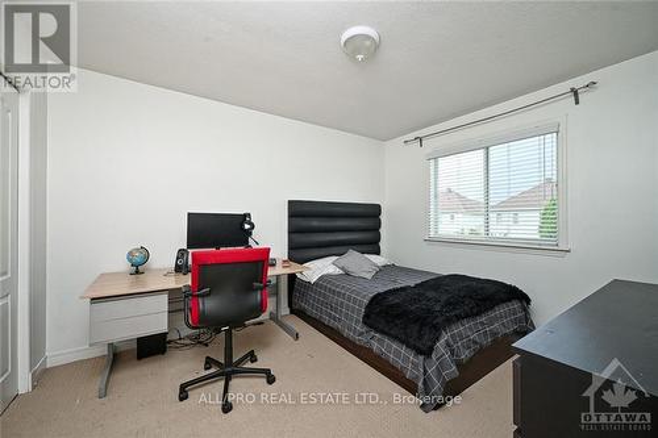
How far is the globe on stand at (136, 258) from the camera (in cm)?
232.6
